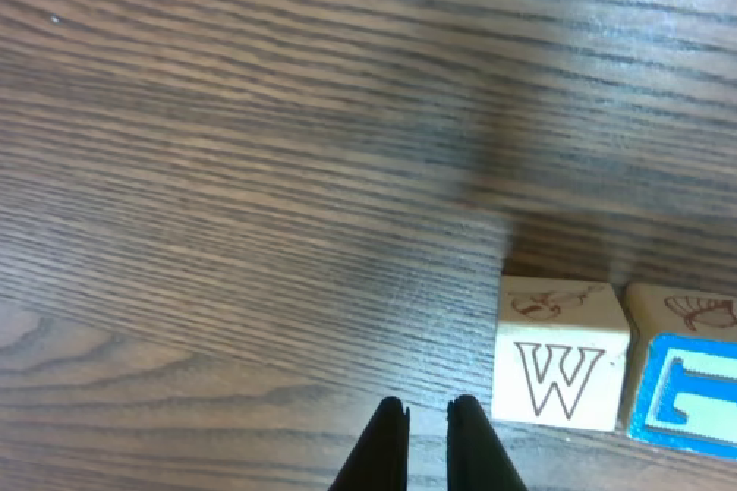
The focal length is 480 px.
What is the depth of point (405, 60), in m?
0.126
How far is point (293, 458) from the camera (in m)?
0.178
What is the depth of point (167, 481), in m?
0.196
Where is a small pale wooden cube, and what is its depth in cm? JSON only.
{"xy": [563, 333], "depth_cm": 10.9}
